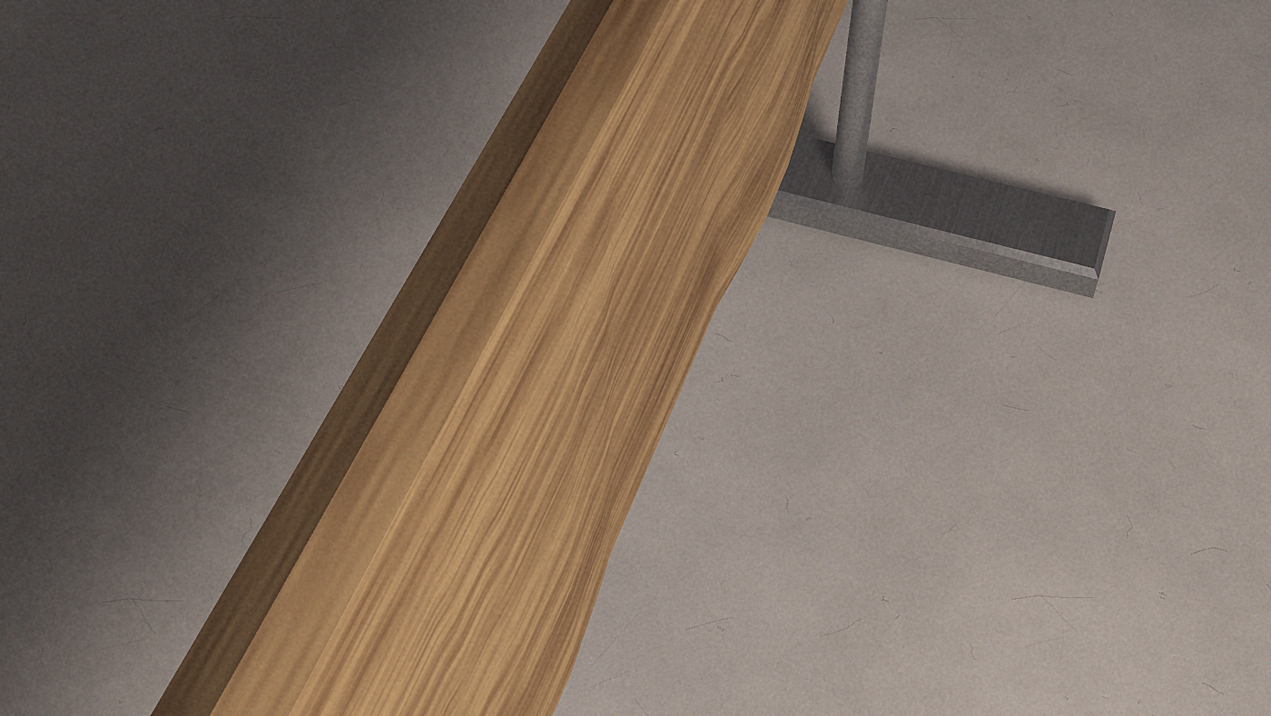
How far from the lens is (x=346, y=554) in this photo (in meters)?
0.212

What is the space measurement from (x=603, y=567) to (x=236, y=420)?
23.4cm

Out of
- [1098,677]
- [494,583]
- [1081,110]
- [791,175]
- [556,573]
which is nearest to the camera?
[494,583]

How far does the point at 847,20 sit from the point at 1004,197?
106 millimetres

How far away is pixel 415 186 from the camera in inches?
23.29

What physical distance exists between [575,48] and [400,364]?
62 mm

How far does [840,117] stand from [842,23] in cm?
9.7

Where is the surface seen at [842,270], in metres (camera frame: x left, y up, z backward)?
(-0.062, 0.026, -0.570)

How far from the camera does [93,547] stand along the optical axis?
0.501 metres

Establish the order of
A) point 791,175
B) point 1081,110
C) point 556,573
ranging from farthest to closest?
point 1081,110, point 791,175, point 556,573

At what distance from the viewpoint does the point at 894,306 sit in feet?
1.840

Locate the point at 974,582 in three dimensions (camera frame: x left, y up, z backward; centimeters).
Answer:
(-8.9, -5.9, -49.7)

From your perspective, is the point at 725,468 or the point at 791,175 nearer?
the point at 725,468

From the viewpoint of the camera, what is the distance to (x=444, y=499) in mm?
232

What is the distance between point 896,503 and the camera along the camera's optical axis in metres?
0.514

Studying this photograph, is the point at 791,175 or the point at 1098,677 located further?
the point at 791,175

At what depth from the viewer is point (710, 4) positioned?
0.303 m

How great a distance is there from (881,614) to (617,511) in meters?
0.183

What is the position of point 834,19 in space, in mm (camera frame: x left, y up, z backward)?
(-43, 74, -415)

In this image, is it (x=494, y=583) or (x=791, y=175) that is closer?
(x=494, y=583)

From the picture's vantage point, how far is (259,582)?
20.9 cm

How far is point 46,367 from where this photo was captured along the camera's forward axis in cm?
54.1

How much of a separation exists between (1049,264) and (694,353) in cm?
23.2
